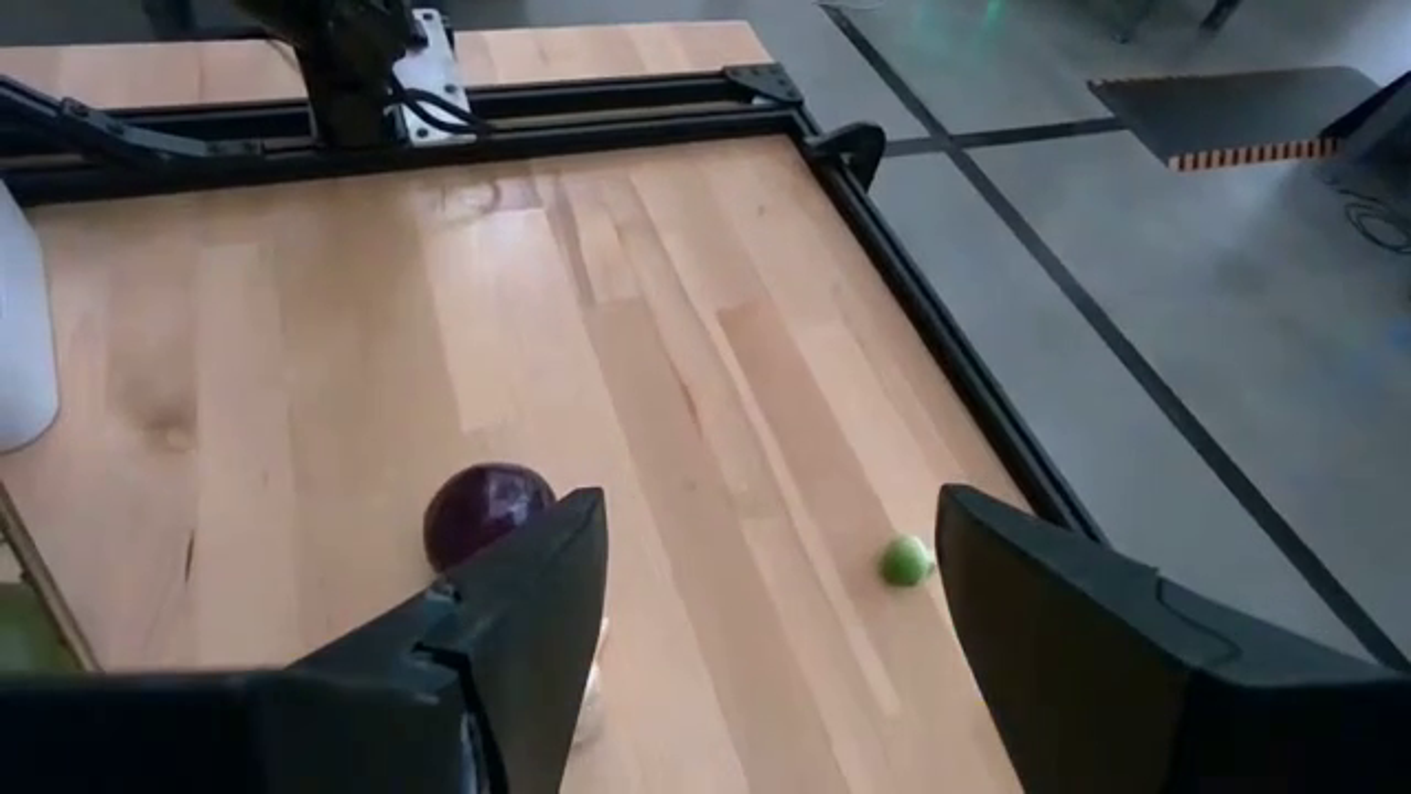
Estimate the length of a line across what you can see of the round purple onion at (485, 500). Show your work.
True span ≈ 6.2 cm
Endpoints: (424, 540), (532, 471)
Span in the image = √((532 − 424)² + (540 − 471)²) = 128 px
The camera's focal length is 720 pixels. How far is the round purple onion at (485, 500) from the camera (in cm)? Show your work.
Distance from the camera = focal length × true span / span in the image = 720 × 6.2 / 128 = 34.9 cm
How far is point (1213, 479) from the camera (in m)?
1.539
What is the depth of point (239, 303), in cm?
46.5
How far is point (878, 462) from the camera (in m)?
0.469
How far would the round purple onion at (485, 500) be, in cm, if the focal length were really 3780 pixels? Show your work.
Distance from the camera = focal length × true span / span in the image = 3780 × 6.2 / 128 = 183.1 cm
